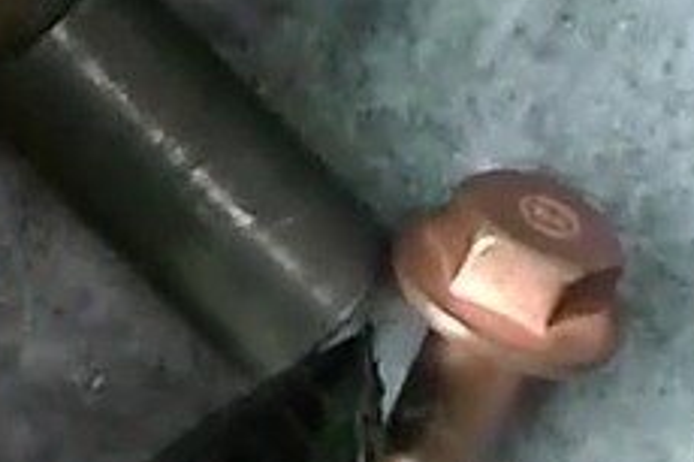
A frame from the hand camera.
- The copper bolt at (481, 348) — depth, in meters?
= 0.115
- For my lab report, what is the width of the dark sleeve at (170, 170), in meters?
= 0.017
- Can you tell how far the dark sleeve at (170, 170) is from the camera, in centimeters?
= 11.2
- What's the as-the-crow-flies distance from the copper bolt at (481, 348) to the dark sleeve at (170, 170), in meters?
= 0.030
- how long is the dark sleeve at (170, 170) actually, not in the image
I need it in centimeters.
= 3.4
